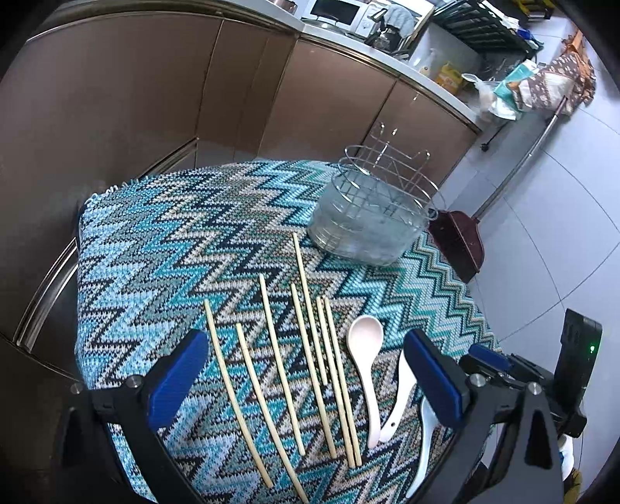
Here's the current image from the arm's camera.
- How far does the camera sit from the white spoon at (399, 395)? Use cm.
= 22
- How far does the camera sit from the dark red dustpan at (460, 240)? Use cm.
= 75
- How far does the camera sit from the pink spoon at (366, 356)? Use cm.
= 24
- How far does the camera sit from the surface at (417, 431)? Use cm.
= 21
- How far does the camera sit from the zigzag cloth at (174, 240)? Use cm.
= 25
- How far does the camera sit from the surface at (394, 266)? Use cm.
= 36
